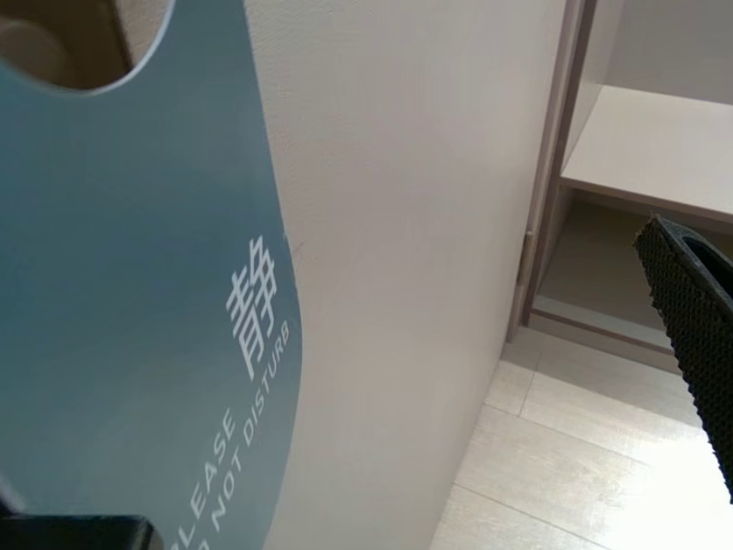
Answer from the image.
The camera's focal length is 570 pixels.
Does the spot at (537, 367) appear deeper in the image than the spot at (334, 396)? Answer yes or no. yes
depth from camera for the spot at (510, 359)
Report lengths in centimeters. 118.8 centimetres
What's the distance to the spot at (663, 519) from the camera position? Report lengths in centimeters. 95.0 centimetres
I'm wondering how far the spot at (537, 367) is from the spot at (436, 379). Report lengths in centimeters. 59.5 centimetres
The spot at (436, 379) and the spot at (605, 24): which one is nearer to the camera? the spot at (436, 379)
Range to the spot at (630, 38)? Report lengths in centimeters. 125.8 centimetres
